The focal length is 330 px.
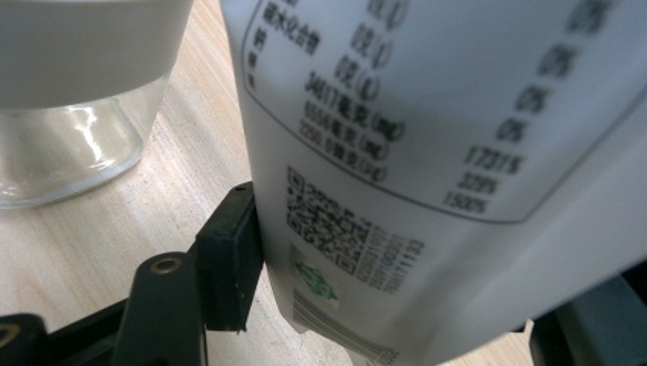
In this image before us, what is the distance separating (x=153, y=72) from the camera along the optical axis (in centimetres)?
10.3

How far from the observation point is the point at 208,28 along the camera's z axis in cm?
23.2

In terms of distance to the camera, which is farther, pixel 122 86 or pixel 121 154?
pixel 121 154

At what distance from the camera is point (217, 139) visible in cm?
19.4

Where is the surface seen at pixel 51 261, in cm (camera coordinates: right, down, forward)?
(-10.5, 3.1, 12.7)

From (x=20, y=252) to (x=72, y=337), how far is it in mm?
88

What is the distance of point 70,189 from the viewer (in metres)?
0.136

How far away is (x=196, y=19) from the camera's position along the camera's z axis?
0.230 m

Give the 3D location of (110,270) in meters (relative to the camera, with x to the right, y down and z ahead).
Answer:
(-0.088, 0.037, 0.136)

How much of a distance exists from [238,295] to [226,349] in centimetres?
9.0

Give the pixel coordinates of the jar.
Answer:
(69, 115)

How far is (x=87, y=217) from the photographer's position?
14.0 centimetres

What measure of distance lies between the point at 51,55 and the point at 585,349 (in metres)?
0.118

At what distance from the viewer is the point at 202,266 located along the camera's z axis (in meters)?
0.074

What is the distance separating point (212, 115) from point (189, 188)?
53 mm

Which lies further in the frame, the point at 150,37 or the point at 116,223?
the point at 116,223

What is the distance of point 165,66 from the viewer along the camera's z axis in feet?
0.353

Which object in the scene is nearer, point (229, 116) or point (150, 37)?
point (150, 37)
